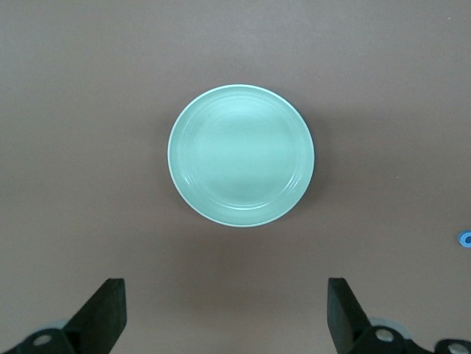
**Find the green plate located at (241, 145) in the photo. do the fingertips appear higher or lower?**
lower

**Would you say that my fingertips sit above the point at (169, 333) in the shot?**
yes

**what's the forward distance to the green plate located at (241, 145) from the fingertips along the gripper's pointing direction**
31.9 cm

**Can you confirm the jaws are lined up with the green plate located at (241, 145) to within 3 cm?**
no

